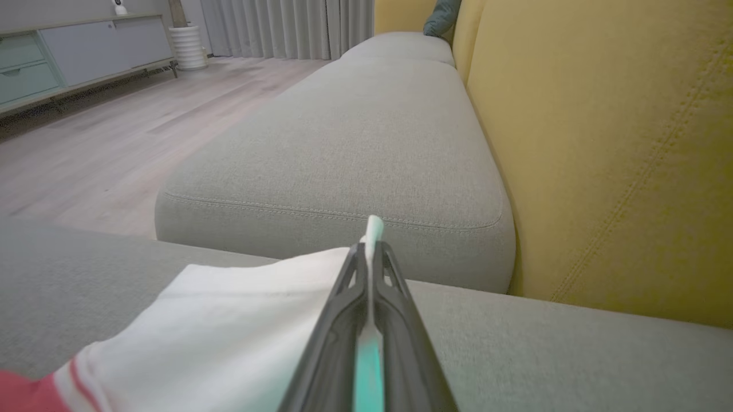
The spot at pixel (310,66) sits 9 ft from the camera.
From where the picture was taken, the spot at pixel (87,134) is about 5 ft away.
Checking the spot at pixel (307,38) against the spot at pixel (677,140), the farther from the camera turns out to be the spot at pixel (307,38).
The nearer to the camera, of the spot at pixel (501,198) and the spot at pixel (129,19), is the spot at pixel (501,198).
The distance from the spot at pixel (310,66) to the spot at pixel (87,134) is 7 ft.
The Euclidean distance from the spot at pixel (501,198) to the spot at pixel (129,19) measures 10 ft.
